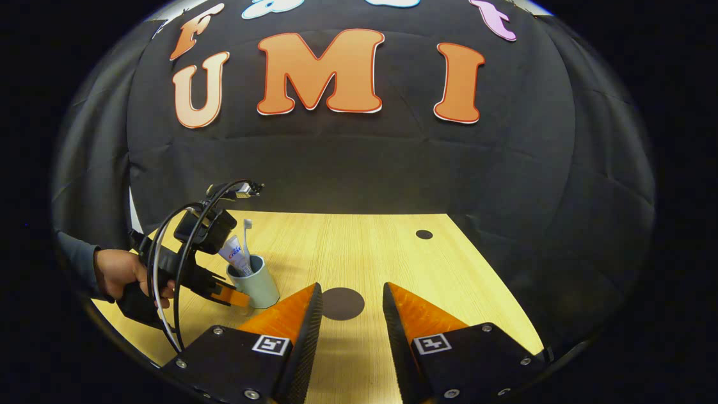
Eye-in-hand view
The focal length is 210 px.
<question>What's the depth of the surface at [377, 180] in this frame?
Options: 64.1cm | 188.1cm | 109.8cm | 322.3cm</question>
<answer>64.1cm</answer>
<question>depth of the cup at pixel [255, 282]
Options: 27.7cm | 18.1cm</question>
<answer>27.7cm</answer>
<question>Depth of the coaster at pixel [341, 303] from the viewer?
Options: 17.0cm | 34.5cm</question>
<answer>34.5cm</answer>
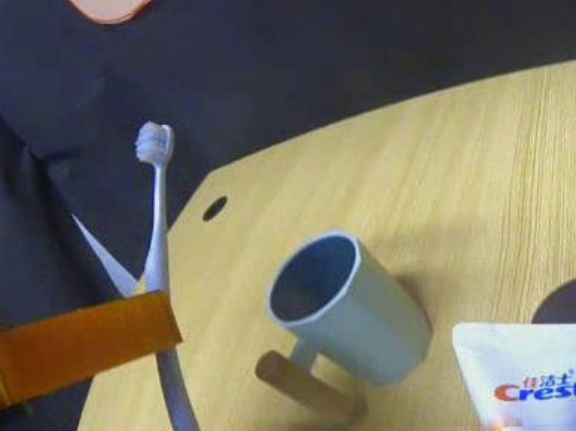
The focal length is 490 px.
<question>What's the depth of the toothpaste tube at pixel [532, 407] in this frame?
Options: 53.5cm | 19.1cm | 11.4cm | 31.9cm</question>
<answer>11.4cm</answer>
<question>depth of the surface at [402, 403]
Options: 20.9cm | 29.6cm | 41.8cm</question>
<answer>29.6cm</answer>
<question>Depth of the surface at [374, 379] from the viewer?
Options: 11.5cm | 31.6cm | 6.9cm | 19.0cm</question>
<answer>31.6cm</answer>
